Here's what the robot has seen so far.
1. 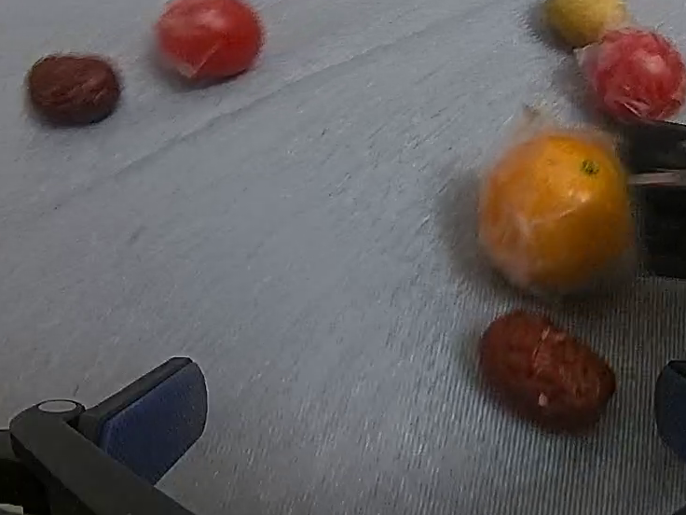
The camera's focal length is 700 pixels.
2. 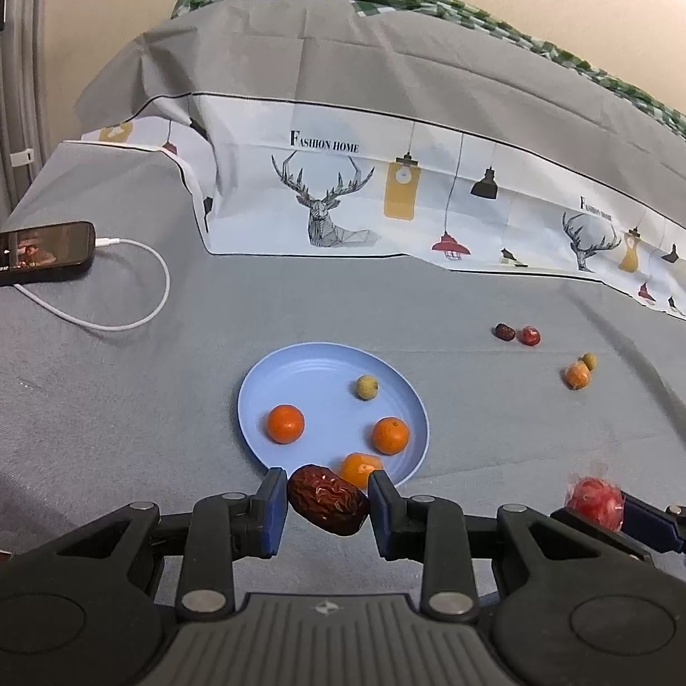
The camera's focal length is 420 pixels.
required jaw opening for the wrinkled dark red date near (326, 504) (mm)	18
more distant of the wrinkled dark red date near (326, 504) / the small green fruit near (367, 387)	small green fruit
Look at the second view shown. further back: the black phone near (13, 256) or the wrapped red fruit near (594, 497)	black phone
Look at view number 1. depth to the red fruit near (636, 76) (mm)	190
